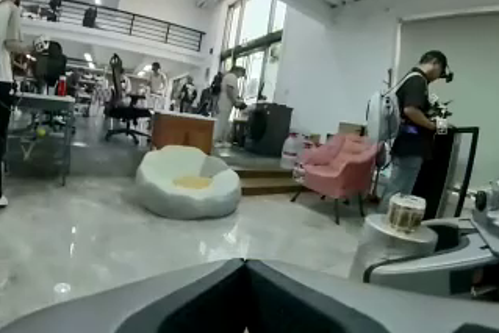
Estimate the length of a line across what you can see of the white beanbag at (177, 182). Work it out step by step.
Real size ~ 86.7 cm
Endpoints: (136, 182), (238, 182)
Apparent size = 238 - 136 = 102 px
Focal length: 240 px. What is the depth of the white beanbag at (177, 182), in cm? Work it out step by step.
Distance = focal length * real size / apparent size = 240 * 86.7 / 102 = 204.0 cm
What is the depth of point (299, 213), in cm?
223.2
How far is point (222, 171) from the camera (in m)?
2.331
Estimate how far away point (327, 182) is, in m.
2.160
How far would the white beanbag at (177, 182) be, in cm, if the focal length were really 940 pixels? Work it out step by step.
Distance = focal length * real size / apparent size = 940 * 86.7 / 102 = 799.0 cm
